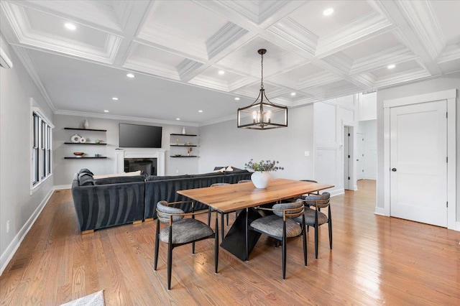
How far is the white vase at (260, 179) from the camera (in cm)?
294.3
